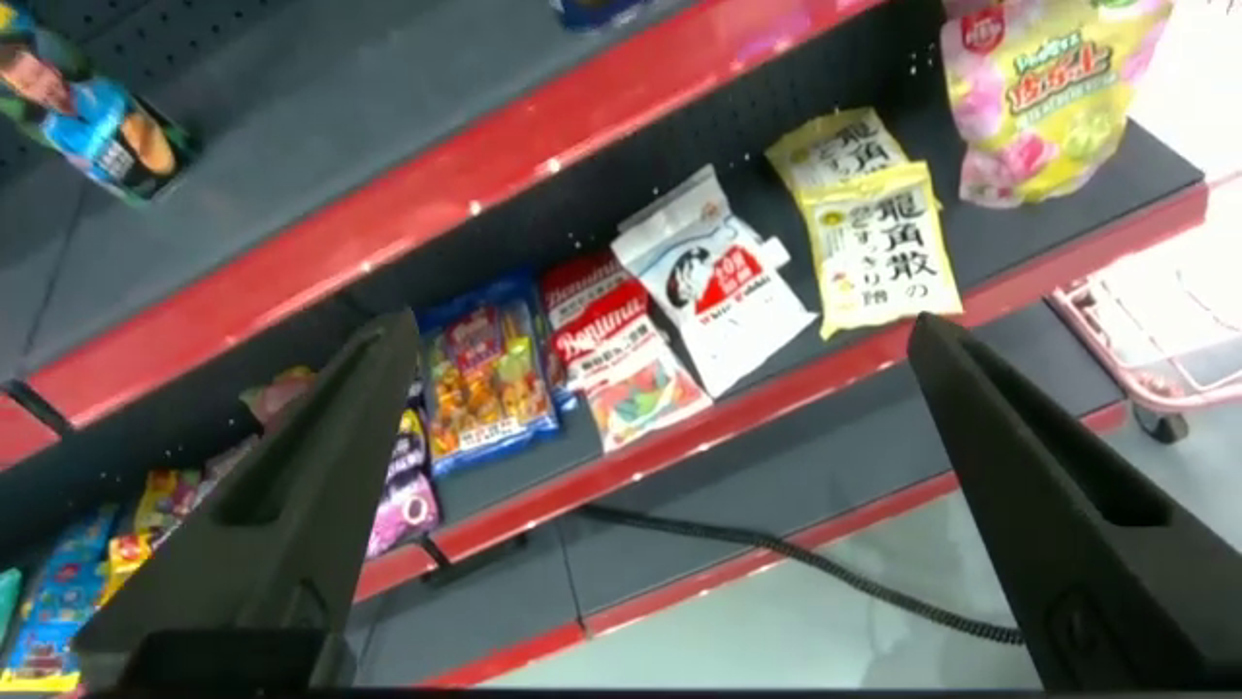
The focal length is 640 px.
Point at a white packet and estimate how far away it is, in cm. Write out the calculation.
Pixel: (691, 251)
Opposite edges: (666, 312), (775, 238)
Apparent size = sqrt((775 - 666)**2 + (312 - 238)**2) = 132 px
Real size ~ 14.3 cm
Distance from the camera = focal length * real size / apparent size = 640 * 14.3 / 132 = 69.3 cm
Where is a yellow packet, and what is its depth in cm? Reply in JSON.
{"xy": [874, 220], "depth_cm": 67.4}
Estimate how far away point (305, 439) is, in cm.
9.8
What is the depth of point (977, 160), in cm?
62.3
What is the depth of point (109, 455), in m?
0.910
